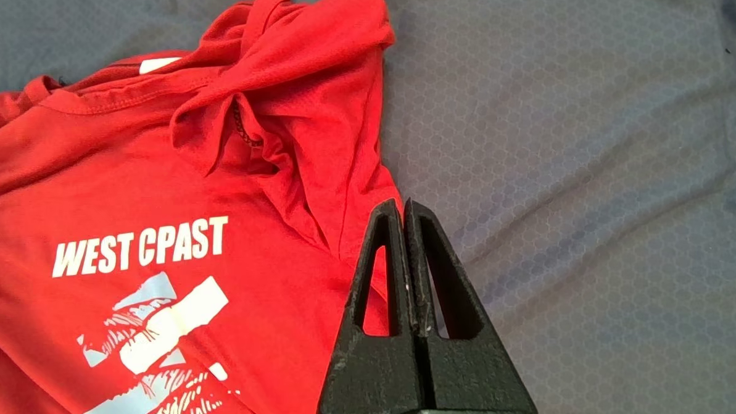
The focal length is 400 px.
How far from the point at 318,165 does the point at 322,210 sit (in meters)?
0.027

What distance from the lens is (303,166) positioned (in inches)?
9.68

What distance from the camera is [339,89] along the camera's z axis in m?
0.238

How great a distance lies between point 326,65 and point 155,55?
0.460 ft

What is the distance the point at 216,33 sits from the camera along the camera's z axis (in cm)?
27.5

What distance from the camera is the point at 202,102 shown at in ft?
0.737

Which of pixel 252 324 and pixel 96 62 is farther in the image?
pixel 96 62

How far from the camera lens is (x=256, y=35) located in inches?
10.37

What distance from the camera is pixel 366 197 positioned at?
240 mm

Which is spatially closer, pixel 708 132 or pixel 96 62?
pixel 708 132

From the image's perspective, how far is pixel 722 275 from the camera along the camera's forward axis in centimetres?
21.8

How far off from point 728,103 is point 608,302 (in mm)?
146

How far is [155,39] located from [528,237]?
303 millimetres

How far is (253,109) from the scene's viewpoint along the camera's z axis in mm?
241

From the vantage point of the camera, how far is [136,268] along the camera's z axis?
262 mm

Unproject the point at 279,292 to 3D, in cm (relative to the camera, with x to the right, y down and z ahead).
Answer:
(-5.6, 5.4, 24.8)

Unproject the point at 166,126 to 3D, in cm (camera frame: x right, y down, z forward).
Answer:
(-14.2, -5.6, 27.8)

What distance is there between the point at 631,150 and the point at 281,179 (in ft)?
0.705

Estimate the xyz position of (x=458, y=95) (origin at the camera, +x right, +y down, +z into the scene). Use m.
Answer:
(0.060, -0.074, 0.263)

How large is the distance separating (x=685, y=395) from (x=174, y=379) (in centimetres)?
29.6
